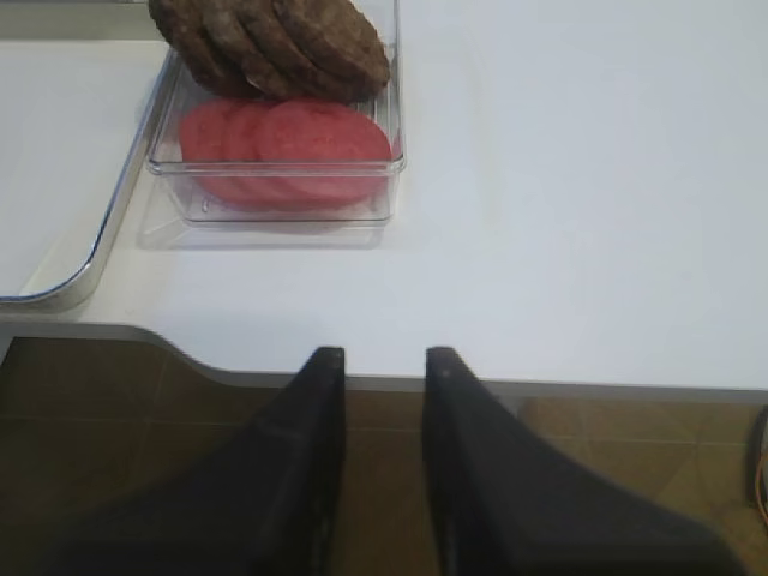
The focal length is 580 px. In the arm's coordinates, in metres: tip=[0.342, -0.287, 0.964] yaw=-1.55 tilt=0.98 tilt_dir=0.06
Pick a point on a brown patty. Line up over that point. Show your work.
Brown patty: pixel (331, 33)
Going straight down, the gripper lands at: (402, 531)
Offset right in the picture: about -0.039 m
Offset up in the picture: about 0.269 m
Picture right, in the arm's axes = (cos(yaw), sin(yaw)) = (cos(-1.55), sin(-1.55)) = (0.021, -1.000)
Picture up, in the arm's axes = (-sin(yaw), cos(yaw)) = (1.000, 0.021)
Move = offset right * picture right + offset up * picture up = -0.039 * (0.021, -1.000) + 0.269 * (1.000, 0.021) = (0.268, 0.045) m
Target = tip + move = (0.342, -0.287) + (0.268, 0.045) = (0.610, -0.242) m
Length of the move = sqrt(0.268^2 + 0.045^2) = 0.272 m
Lined up to begin with (within 0.02 m)? 0.272 >= 0.02, so no
